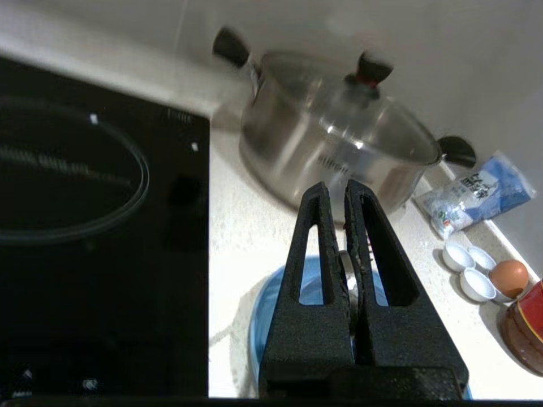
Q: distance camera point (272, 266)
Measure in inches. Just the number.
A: 14.5
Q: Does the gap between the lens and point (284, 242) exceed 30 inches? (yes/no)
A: no
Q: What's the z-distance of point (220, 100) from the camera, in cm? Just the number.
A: 59.3
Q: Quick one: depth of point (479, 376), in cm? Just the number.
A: 37.2
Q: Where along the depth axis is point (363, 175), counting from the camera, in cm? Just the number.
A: 41.5
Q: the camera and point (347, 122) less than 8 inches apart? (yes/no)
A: no
